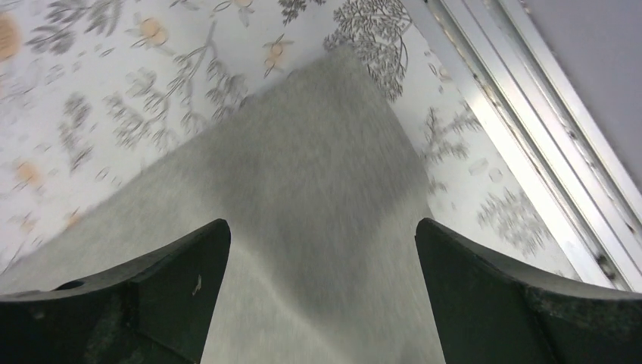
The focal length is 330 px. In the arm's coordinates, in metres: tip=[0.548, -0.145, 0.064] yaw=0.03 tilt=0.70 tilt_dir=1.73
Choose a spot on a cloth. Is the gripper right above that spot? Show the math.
Cloth: at (303, 170)
Spot straight below the gripper: (333, 198)
Offset right in the image ≈ -0.018 m
Offset up in the image ≈ 0.018 m
Image right, in the arm's axes = (cos(yaw), sin(yaw)) = (cos(0.03), sin(0.03)) = (1.000, 0.030)
Image up, in the arm's axes = (-sin(yaw), cos(yaw)) = (-0.030, 1.000)
Move = offset right × image right + offset up × image up = -0.018 × (1.000, 0.030) + 0.018 × (-0.030, 1.000) = (-0.019, 0.017) m
Target = tip + move = (0.548, -0.145) + (-0.019, 0.017) = (0.529, -0.128) m
Length of the move = √((-0.019)² + 0.017²) = 0.025 m
Lined up (within 0.02 m)? 0.025 ≥ 0.02, so no
